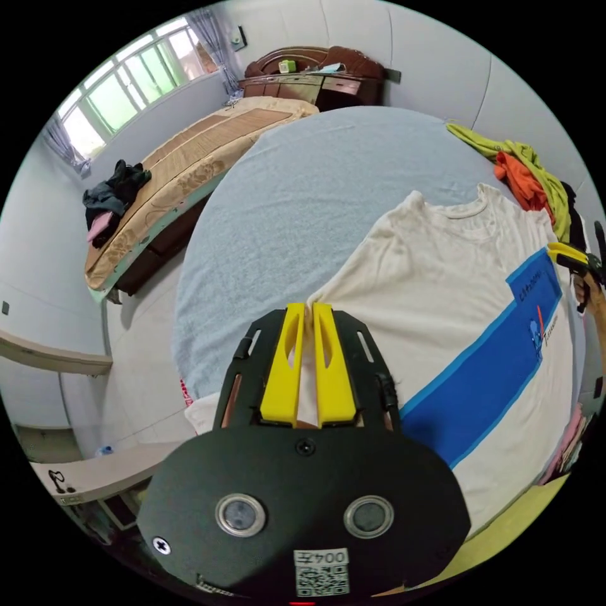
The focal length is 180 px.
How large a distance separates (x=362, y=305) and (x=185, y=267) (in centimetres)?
25.6

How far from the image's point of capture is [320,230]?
0.219m

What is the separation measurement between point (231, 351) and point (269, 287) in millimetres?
88

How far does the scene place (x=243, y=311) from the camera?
20.3 cm

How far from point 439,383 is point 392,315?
99mm

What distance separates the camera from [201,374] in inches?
7.43

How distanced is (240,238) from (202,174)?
1140mm

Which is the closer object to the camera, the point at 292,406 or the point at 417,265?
the point at 292,406

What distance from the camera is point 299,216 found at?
0.229 meters

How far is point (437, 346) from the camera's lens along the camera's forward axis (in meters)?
0.166

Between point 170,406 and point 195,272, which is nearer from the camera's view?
point 195,272

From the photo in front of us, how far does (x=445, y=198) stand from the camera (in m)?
0.215

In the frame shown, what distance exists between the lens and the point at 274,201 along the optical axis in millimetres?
242

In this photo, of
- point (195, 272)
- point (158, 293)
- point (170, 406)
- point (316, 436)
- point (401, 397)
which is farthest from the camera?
point (158, 293)

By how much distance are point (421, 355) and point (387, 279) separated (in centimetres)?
9.3

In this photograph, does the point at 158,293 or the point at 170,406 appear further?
the point at 158,293

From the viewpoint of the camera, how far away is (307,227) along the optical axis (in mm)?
222

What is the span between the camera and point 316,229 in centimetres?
22.0

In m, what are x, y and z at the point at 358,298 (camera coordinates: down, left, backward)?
(-0.010, -0.058, -0.186)

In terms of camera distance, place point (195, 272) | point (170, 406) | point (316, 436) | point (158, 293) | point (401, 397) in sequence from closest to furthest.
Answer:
point (316, 436) < point (401, 397) < point (195, 272) < point (170, 406) < point (158, 293)

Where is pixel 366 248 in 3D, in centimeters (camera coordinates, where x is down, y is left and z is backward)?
(-7.2, -7.4, -20.0)

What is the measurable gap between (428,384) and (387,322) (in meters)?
0.085

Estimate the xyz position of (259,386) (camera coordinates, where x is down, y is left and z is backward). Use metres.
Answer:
(0.033, 0.019, -0.069)
